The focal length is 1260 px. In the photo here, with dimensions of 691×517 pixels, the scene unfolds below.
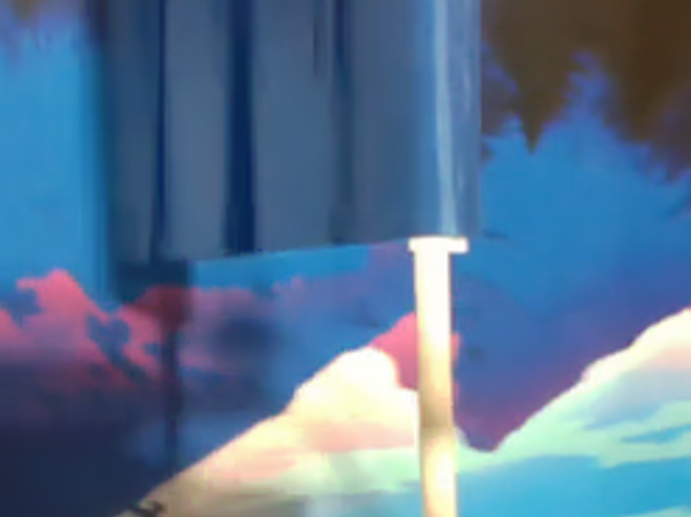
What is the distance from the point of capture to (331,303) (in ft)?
1.606

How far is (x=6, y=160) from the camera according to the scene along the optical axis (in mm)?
435

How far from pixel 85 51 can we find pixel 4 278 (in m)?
0.085

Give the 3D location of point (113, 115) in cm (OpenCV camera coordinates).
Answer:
(-8.3, -5.1, 44.8)

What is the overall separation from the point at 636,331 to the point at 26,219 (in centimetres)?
26.1

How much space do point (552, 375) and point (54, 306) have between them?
0.210 metres

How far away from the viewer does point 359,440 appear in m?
0.500

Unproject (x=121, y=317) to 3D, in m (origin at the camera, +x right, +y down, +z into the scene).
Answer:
(-0.082, 0.021, 0.457)

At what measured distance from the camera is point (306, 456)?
0.492 metres

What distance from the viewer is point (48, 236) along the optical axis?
443 mm

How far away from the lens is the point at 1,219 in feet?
1.430

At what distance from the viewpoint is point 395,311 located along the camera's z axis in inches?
19.69

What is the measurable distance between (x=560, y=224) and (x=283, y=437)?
14.4cm

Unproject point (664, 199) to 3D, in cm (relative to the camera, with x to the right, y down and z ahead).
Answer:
(13.2, -2.4, 54.5)

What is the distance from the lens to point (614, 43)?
0.528 meters

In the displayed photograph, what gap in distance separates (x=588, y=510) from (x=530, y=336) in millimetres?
82

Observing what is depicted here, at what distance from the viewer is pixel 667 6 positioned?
0.536 metres
